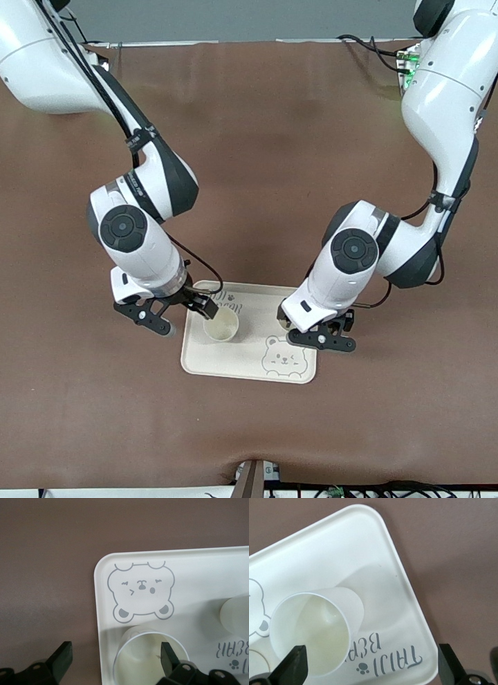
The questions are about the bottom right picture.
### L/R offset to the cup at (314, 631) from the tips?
left: 6.9 centimeters

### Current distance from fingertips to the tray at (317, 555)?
approximately 15.1 centimeters

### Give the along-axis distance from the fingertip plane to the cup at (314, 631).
approximately 7.9 centimeters

